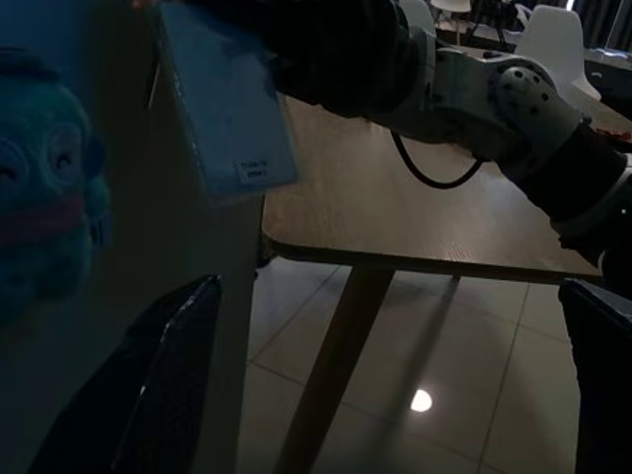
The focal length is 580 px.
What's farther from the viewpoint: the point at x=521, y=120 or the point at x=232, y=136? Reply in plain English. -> Between the point at x=521, y=120 and the point at x=232, y=136, the greater distance from the camera belongs to the point at x=521, y=120.
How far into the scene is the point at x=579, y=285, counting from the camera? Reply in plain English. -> From the lens, the point at x=579, y=285 is about 4.0 inches away.
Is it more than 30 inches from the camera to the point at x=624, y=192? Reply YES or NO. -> NO
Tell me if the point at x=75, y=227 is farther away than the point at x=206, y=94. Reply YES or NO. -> NO
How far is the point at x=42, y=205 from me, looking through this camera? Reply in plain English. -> The camera is separated from the point at x=42, y=205 by 8.4 inches.
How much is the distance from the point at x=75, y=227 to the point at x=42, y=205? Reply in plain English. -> The vector from the point at x=75, y=227 to the point at x=42, y=205 has a length of 0.8 inches.
